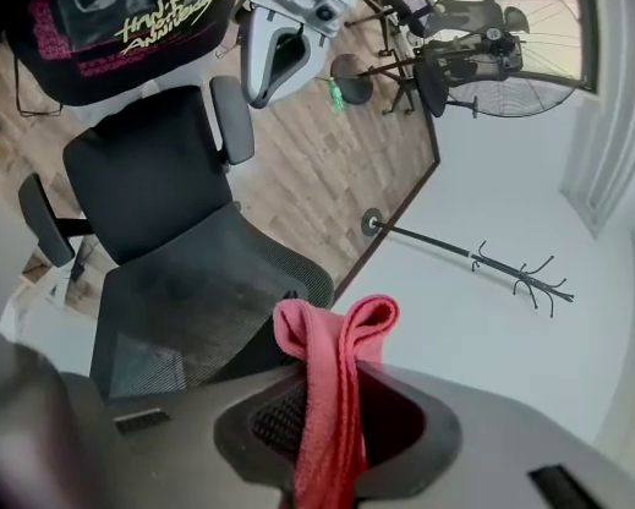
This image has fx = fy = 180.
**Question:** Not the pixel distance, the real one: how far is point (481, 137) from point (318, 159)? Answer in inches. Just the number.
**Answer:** 73.9

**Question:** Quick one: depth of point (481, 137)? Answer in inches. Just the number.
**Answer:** 56.0

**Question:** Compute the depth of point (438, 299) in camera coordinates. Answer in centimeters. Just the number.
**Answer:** 124.0

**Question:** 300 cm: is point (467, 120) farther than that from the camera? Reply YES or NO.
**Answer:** NO

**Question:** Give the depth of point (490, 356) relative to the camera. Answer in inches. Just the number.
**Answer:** 31.0

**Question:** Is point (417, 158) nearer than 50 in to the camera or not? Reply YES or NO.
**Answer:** NO

